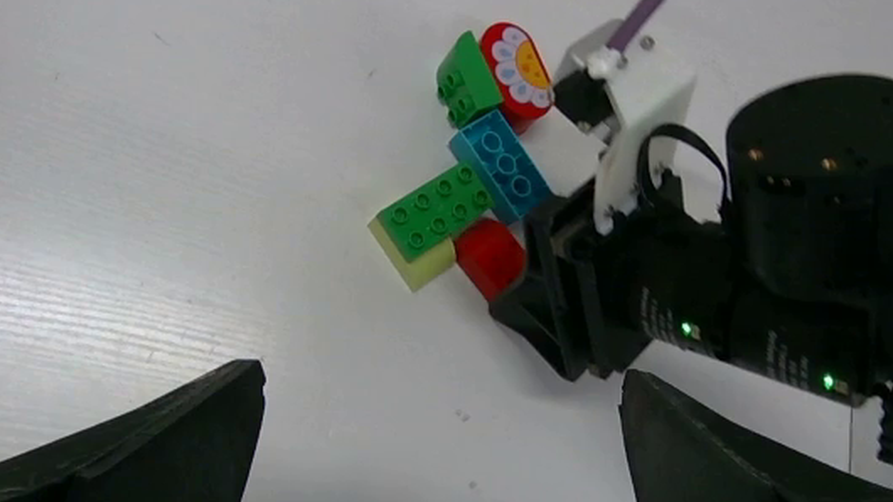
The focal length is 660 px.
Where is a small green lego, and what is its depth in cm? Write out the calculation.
Location: (465, 80)
Edge pixels: (450, 51), (478, 115)
Apparent span = √((478 - 450)² + (115 - 51)²) = 70 px
Actual span ≈ 4.3 cm
Depth = focal length × actual span / apparent span = 660 × 4.3 / 70 = 40.5 cm
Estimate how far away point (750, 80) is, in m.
0.52
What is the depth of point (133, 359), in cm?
32.8
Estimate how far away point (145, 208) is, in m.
0.34
